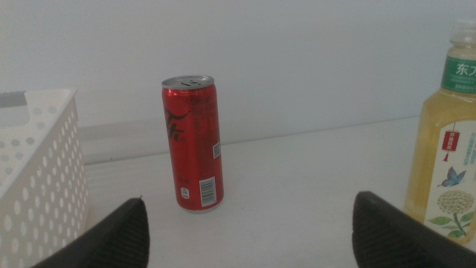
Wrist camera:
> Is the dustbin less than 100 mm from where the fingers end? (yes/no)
no
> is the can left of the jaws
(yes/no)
yes
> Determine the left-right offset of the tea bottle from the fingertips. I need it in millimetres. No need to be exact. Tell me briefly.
Probably 170 mm right.
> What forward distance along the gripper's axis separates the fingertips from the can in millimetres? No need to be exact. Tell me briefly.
208 mm ahead.
